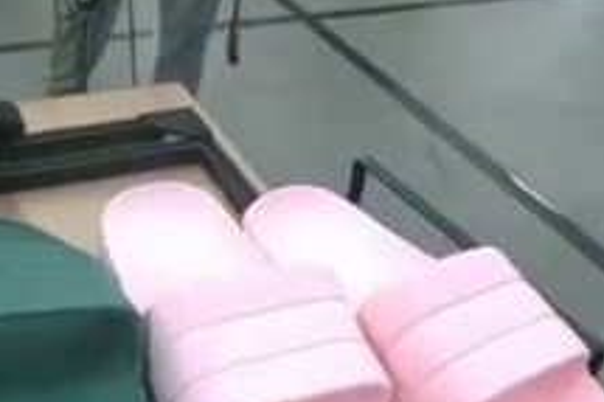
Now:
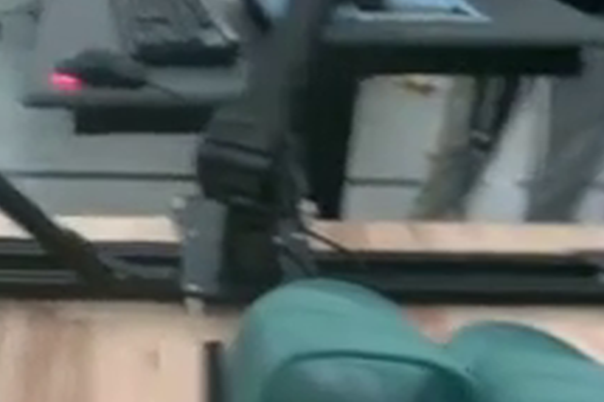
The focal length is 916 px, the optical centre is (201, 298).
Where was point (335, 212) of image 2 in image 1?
out of view
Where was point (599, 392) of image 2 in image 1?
[32, 291]
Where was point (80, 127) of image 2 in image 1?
out of view
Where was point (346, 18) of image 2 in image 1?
out of view
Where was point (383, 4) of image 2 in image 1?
out of view
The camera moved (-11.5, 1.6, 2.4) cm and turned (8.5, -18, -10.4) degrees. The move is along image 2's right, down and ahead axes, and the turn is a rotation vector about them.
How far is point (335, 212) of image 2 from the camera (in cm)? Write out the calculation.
Match in image 1: out of view, so can't triangulate
Depth ≈ 126.9 cm
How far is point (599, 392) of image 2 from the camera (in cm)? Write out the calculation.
Match in image 1: (32, 291)
Lens distortion: small
With the camera's turn undone = (32, 291) rotated by (-8.5, 18, 10.4) degrees = (313, 423)
Disparity in x = 313 - 599 = -286 px
Pixels from centre = 313 - 201 = 112 px
Depth = (focal length · move right - pixels from centre · move ahead) / disparity = (916 · (-11.5) - 112 · 2.4) / (-286) = (-10534 - 268.8) / (-286) = -10802.8 / (-286) = 37.8 cm
